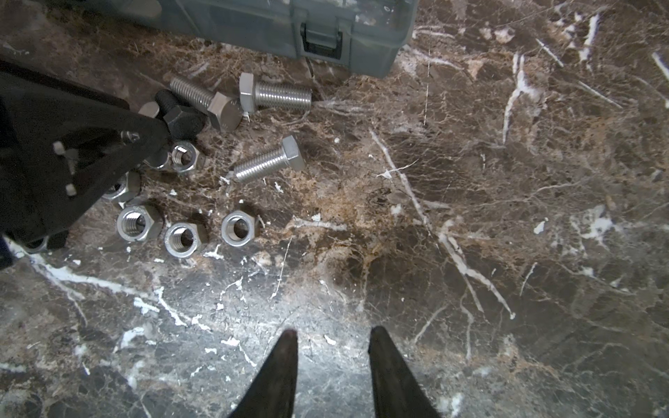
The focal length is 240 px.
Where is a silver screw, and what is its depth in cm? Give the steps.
Position in the image: (284, 157)
Endpoints: (234, 177), (300, 151)
Size in the image = sqrt((300 - 234)**2 + (177 - 151)**2) = 71 px
Real size ~ 5.2 cm
Depth = focal length * real size / size in the image = 240 * 5.2 / 71 = 17.6 cm
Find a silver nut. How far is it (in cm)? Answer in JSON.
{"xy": [140, 219], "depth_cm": 17.6}
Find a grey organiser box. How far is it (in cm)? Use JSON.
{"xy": [354, 33], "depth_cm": 14.2}
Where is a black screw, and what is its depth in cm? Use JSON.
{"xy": [184, 121], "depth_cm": 16.8}
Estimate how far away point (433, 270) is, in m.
0.181
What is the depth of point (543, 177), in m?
0.186
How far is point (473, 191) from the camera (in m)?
0.185
